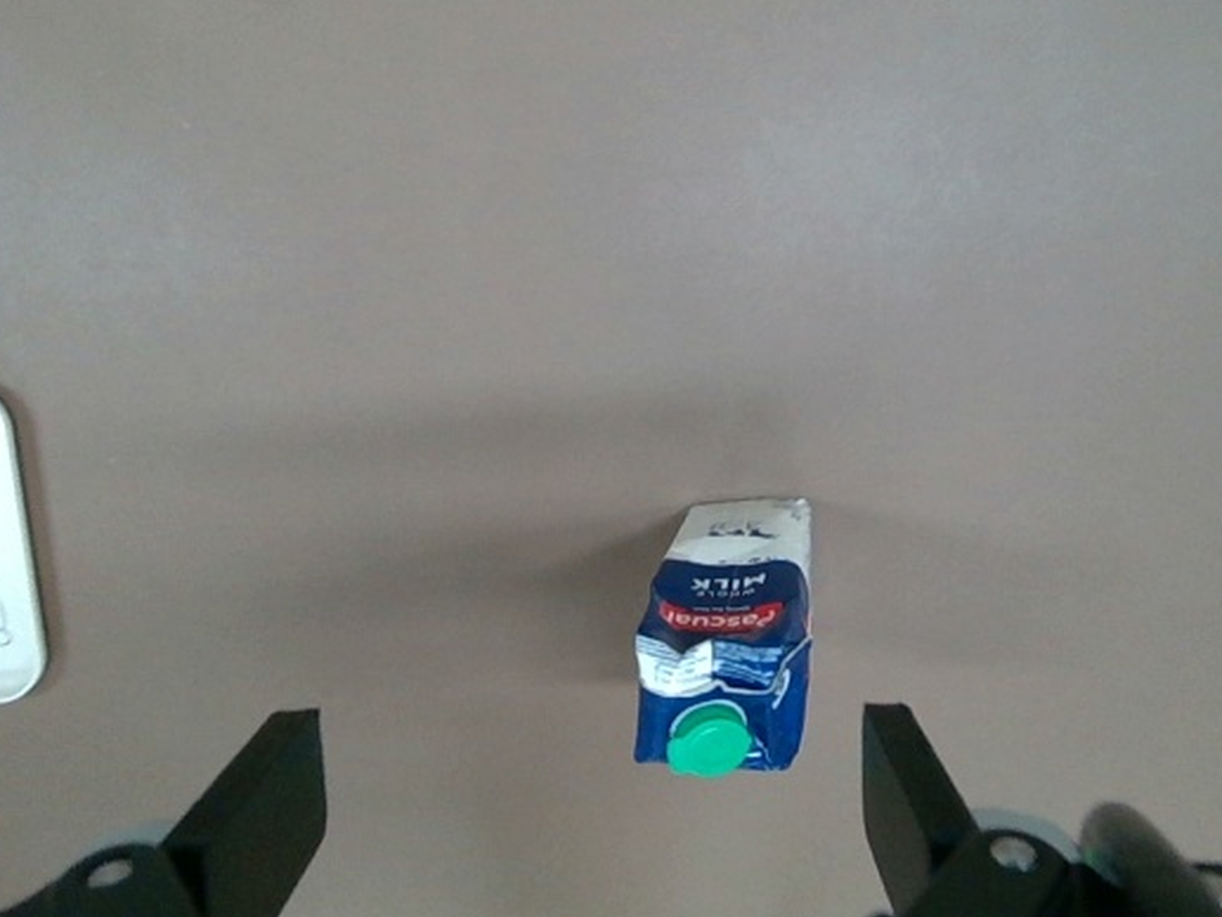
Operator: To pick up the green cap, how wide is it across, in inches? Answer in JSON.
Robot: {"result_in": 1.3}
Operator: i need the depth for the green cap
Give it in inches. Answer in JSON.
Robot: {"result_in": 14.3}
